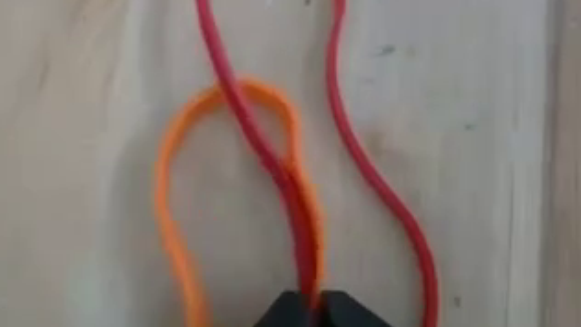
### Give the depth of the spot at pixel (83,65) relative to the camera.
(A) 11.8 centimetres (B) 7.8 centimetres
A

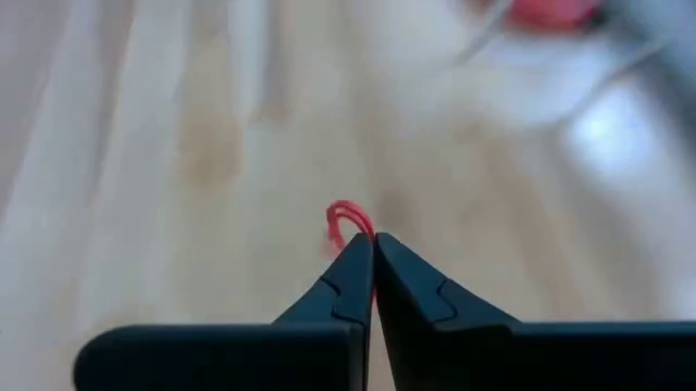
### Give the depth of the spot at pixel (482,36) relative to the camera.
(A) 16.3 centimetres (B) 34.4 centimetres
B

